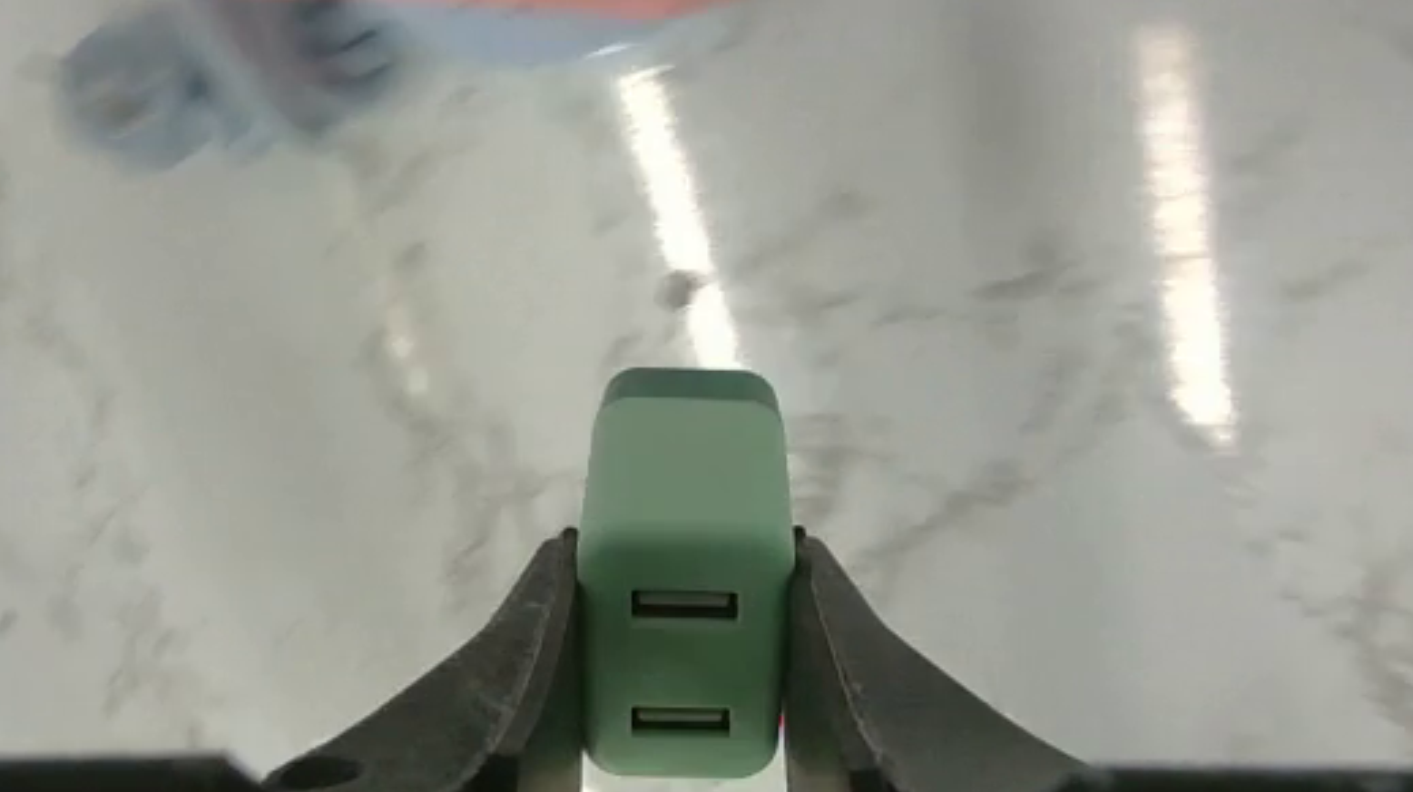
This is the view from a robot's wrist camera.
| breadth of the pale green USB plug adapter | 2.5 centimeters. |
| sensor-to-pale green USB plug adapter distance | 12.9 centimeters. |
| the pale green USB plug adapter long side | 5.5 centimeters. |
